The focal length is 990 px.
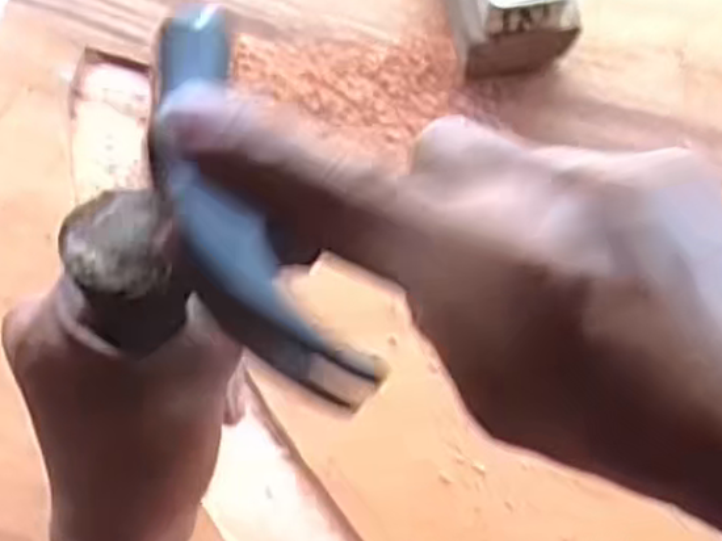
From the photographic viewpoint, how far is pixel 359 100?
53.6 cm

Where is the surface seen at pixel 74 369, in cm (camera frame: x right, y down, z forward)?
(-9.1, 3.2, 30.9)

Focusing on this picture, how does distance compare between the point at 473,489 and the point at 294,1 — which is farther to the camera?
the point at 294,1

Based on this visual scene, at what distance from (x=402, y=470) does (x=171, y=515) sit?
0.159 metres

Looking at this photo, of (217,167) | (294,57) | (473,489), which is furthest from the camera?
(294,57)

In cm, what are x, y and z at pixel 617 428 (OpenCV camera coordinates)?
(6.4, 4.0, 25.1)

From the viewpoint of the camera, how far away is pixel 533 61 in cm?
54.1

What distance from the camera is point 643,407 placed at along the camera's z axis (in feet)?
0.814

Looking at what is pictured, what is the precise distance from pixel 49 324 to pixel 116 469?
0.170 ft

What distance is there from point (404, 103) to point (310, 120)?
51mm

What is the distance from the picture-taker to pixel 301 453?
464 mm

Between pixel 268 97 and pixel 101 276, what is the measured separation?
11.45 inches

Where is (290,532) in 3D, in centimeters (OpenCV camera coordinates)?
(-3.3, 12.3, 45.5)

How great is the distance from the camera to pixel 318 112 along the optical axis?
0.533 meters

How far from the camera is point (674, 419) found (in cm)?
24.8

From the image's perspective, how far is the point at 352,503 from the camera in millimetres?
456

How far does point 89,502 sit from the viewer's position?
32.2 centimetres

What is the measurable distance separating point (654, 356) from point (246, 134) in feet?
0.370

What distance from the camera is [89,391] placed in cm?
30.9

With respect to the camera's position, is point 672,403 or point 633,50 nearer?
point 672,403

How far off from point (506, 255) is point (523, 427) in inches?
2.15

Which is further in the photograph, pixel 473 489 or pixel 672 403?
pixel 473 489

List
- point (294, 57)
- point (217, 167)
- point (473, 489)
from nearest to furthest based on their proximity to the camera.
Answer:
point (217, 167) < point (473, 489) < point (294, 57)
